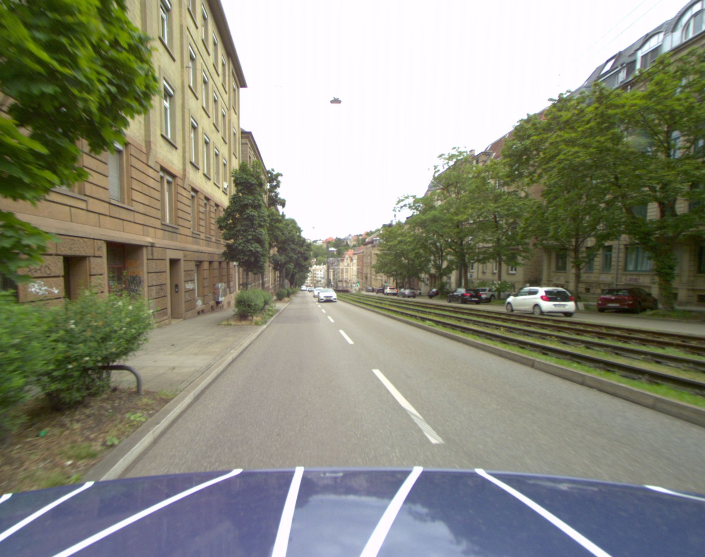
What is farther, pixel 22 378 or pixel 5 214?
pixel 5 214

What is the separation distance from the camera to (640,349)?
877cm

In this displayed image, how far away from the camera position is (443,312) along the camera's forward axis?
17150mm

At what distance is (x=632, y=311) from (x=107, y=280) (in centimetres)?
2552

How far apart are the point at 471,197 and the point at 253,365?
30.4 m

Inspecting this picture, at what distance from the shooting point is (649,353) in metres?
8.32

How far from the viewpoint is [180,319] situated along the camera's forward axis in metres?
13.7

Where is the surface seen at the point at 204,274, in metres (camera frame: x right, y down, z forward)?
(-7.68, -0.23, 17.03)

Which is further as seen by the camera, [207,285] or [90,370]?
[207,285]

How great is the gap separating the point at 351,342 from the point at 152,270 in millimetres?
7128

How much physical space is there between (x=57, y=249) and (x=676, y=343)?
47.7 feet

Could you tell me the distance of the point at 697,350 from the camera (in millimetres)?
8331

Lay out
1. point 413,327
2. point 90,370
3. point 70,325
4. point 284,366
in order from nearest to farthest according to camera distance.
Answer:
point 90,370
point 70,325
point 284,366
point 413,327

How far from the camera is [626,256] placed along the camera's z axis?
28900 mm

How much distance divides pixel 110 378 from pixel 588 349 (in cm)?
971

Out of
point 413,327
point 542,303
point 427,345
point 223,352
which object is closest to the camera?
point 223,352

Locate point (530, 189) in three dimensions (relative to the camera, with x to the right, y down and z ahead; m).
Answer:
(17.83, -9.08, 39.88)

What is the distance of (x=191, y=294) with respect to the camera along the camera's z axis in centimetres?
1485

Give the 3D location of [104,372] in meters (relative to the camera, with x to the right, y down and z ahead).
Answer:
(-2.38, 0.89, 2.99)

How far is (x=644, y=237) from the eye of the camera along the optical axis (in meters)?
19.3

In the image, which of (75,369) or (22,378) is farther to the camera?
(75,369)

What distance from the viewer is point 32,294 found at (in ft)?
18.8

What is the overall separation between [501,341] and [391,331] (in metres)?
3.31
